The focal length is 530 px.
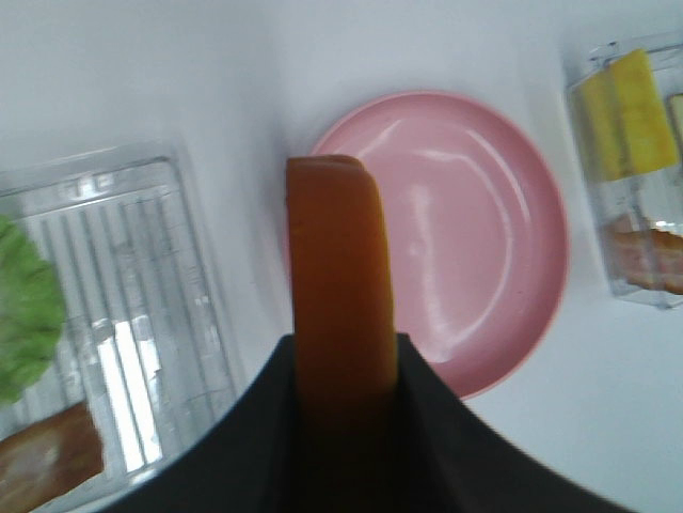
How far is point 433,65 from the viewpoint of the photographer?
1.306ft

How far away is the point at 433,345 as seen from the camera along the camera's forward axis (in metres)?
0.376

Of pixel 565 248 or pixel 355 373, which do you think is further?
pixel 565 248

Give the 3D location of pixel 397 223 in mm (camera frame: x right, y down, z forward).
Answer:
(41, -7, 376)

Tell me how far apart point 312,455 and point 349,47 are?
0.340m

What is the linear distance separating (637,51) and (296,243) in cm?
35.0

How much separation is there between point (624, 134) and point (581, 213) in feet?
0.241

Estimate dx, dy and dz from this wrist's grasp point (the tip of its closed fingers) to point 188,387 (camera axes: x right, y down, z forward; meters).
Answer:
(-0.095, 0.066, 0.214)

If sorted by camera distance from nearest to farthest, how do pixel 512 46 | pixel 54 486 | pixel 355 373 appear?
pixel 355 373
pixel 54 486
pixel 512 46

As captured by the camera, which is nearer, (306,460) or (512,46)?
(306,460)

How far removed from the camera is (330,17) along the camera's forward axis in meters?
0.380

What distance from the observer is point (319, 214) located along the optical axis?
3.69 inches

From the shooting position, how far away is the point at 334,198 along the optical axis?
0.096 metres

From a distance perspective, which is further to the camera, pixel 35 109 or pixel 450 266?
pixel 450 266

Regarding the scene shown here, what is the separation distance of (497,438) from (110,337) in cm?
30.0

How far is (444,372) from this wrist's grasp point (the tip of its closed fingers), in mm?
270

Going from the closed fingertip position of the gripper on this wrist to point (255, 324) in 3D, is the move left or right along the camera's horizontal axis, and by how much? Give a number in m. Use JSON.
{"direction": "left", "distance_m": 0.056}

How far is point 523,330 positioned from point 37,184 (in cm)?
33.5

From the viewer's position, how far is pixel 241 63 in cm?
36.1

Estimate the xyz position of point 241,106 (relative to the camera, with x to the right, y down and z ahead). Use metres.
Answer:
(-0.067, -0.086, 0.359)

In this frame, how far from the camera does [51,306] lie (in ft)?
1.030

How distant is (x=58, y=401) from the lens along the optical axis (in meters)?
0.315

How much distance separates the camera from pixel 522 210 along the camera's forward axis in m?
0.394

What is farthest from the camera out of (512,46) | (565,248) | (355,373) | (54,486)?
(512,46)

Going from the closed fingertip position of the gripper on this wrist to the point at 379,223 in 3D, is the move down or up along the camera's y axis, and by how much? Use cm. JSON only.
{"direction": "up", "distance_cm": 3.3}

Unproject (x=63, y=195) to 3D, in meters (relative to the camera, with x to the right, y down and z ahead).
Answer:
(-0.169, -0.023, 0.326)

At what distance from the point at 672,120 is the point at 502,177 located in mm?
177
